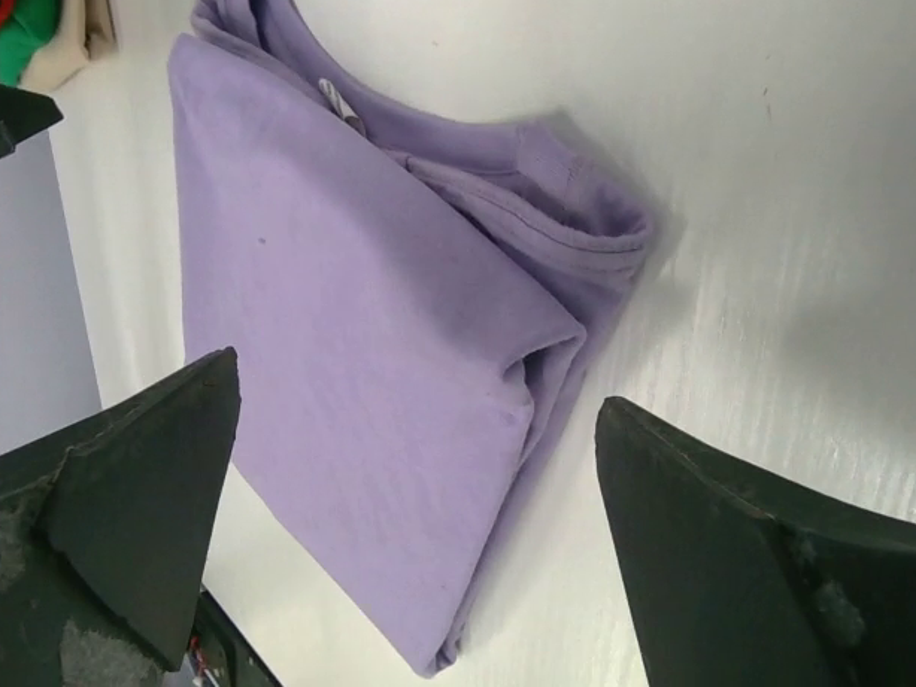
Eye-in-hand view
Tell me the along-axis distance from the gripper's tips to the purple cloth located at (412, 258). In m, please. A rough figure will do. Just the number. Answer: 0.06
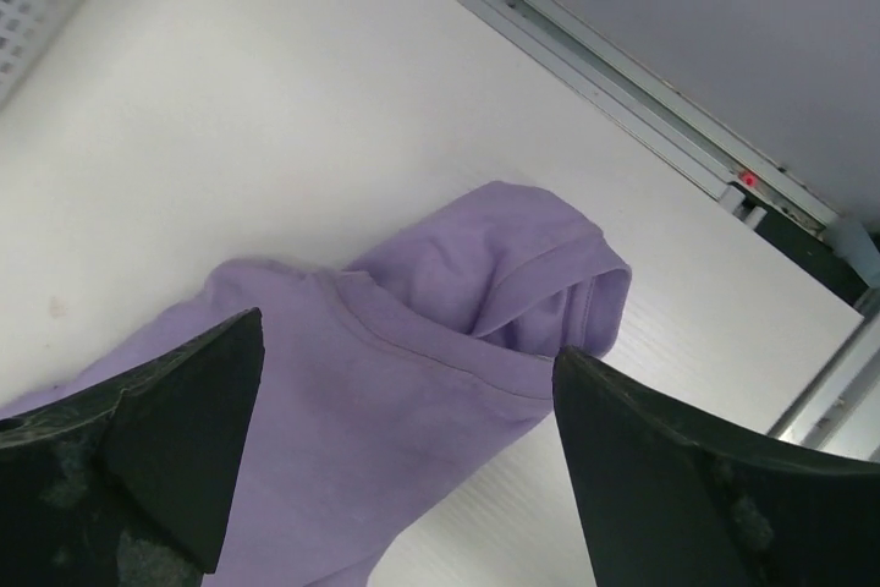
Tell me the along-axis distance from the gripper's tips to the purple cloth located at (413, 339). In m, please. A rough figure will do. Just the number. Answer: 0.06
